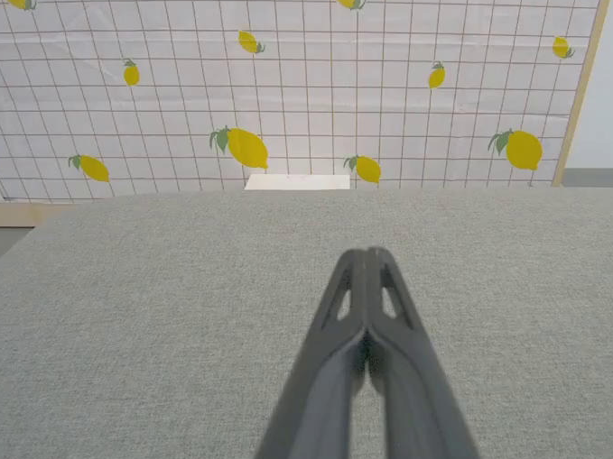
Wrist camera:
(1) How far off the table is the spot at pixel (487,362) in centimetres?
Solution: 0.0 cm
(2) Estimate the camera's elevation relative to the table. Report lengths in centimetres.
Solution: 20.5 cm
